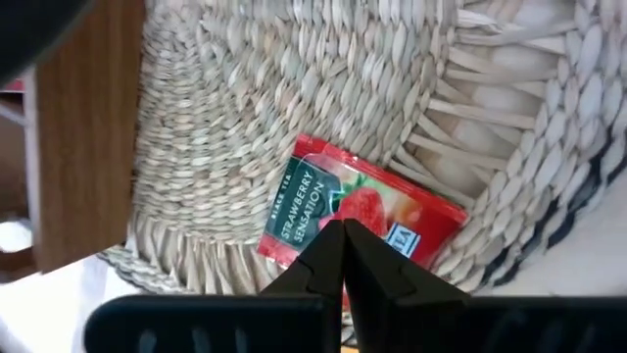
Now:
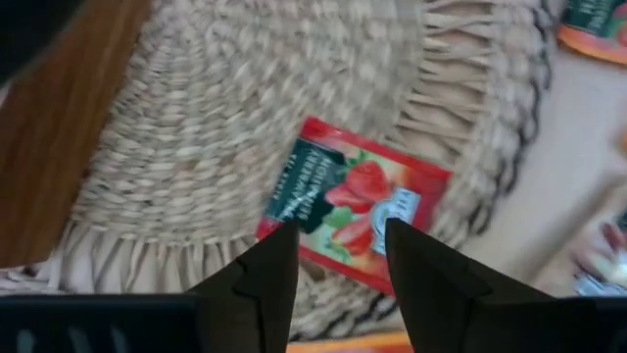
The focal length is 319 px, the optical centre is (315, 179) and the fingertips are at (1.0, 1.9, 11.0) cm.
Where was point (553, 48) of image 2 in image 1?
out of view
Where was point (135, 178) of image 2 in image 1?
[168, 182]
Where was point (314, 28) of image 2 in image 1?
[306, 14]
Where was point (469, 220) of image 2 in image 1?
[487, 268]
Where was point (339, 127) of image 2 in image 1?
[337, 145]
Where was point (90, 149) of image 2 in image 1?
[132, 154]
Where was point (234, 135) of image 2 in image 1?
[236, 148]
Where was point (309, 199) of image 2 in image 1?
[302, 224]
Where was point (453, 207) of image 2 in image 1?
[465, 251]
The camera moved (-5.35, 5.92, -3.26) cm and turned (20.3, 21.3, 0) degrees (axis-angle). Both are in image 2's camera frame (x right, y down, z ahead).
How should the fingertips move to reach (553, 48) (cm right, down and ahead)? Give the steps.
Same point in image 1: out of view, so can't triangulate
Depth by eye ≈ 16.0 cm
Right of the camera ≈ 12.1 cm
Down from the camera ≈ -6.7 cm
From the fingertips = (right, down, depth) - fingertips = (12.1, -6.7, 16.0) - (1.0, 1.9, 11.0) = (11.1, -8.6, 5.0) cm
Would closing now pinch that exact spot? no
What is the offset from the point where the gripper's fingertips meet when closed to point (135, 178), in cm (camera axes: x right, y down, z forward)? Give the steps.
Same point in image 1: (168, 182)
Lens distortion: small
Without the rotation = (168, 182) rotated by (-20.3, -21.3, 0) degrees = (-41, 323)
Disparity in x = -41 - 135 = -176 px
Pixels from centre = -41 - 315 = -356 px
Depth = (focal length × move right - pixels from centre × move ahead) / disparity = (319 × (-5.35) - (-356) × (-3.26)) / (-176) = (-1706.65 - 1160.56) / (-176) = -2867.21 / (-176) = 16.3 cm
Right of the camera = (x - centre x) × depth / focal length = (135 - 315) × 16.3 / 319 = -9.2 cm
Down from the camera = (y - centre y) × depth / focal length = (178 - 179) × 16.3 / 319 = -0.1 cm
From the fingertips = (right, down, depth) - fingertips = (-9.2, -0.1, 16.3) - (1.0, 1.9, 11.0) = (-10.2, -2.0, 5.3) cm
Would closing now pinch that exact spot? no
